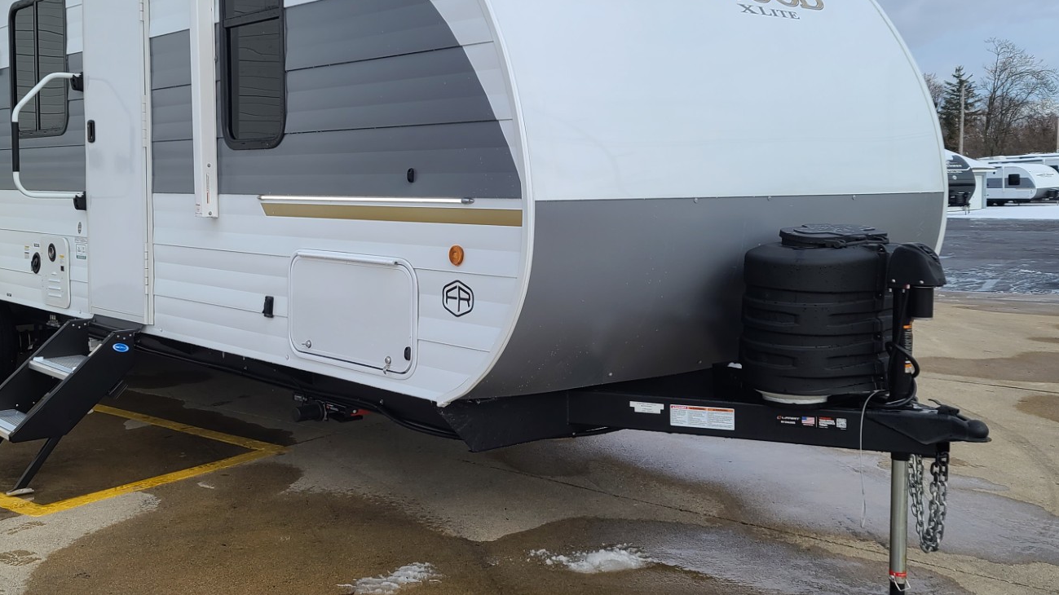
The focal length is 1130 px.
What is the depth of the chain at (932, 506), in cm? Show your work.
Endpoints: (936, 455), (935, 550)
True span ≈ 30.5 cm
Span in pixels = √((936 − 935)² + (550 − 455)²) = 95 px
Depth = focal length × true span / span in pixels = 1130 × 30.5 / 95 = 362.8 cm
